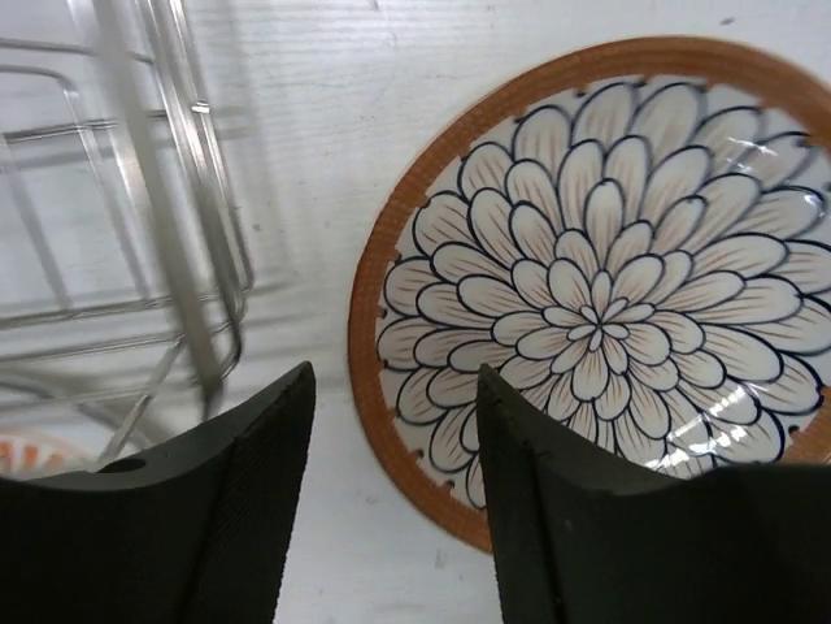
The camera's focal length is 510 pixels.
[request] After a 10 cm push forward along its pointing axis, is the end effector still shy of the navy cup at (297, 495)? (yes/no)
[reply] I don't see any navy cup in this image.
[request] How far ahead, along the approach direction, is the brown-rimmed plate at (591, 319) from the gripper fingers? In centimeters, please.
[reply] 5.6 cm
